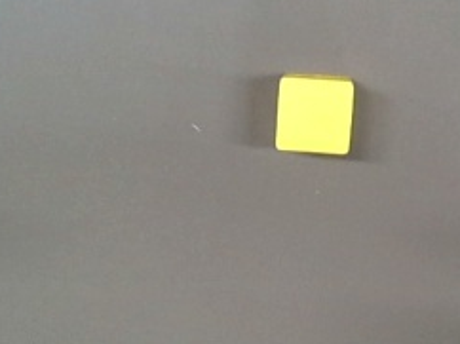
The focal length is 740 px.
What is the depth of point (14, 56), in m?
0.539
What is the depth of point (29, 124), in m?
0.549
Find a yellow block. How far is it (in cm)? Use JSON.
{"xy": [312, 103], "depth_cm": 49.2}
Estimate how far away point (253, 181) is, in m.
0.552
